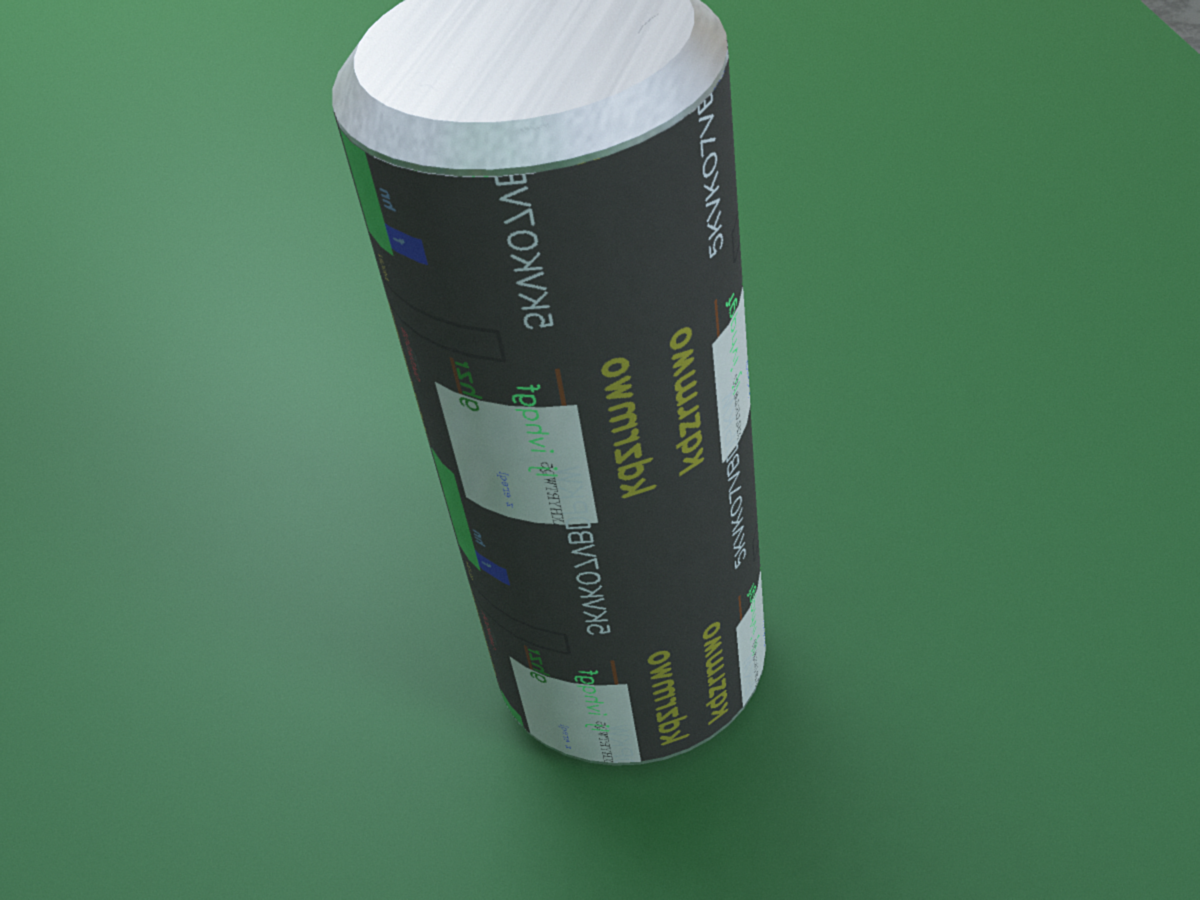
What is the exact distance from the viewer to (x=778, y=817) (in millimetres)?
239

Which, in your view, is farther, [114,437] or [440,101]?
[114,437]

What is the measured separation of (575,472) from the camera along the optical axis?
0.195 metres

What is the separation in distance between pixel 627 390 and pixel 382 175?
0.044m

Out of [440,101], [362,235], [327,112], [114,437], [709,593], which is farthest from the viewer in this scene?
[327,112]

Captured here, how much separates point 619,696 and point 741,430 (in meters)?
0.053

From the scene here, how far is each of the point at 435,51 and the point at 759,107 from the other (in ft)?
0.846

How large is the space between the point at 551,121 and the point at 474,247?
0.019m

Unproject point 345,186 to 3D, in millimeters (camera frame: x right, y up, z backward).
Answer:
(-78, 81, -414)

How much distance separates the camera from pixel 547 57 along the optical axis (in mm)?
171

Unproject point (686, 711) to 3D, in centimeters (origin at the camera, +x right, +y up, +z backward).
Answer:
(1.5, -4.6, -23.8)

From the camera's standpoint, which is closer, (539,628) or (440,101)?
(440,101)

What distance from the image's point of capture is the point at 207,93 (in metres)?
0.471

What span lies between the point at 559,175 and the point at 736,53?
0.998ft

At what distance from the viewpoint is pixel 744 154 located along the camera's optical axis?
39.9 centimetres

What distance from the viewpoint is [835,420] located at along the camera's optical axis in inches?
12.25

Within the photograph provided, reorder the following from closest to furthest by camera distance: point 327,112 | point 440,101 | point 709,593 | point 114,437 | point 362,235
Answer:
point 440,101, point 709,593, point 114,437, point 362,235, point 327,112

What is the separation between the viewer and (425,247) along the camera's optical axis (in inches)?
6.81

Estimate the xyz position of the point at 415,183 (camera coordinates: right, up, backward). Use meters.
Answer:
(-0.023, 0.033, -0.166)

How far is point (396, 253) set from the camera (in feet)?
0.586

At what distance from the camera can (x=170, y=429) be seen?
1.111ft

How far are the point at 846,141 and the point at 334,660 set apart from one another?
0.724 feet

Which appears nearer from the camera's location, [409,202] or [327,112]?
[409,202]
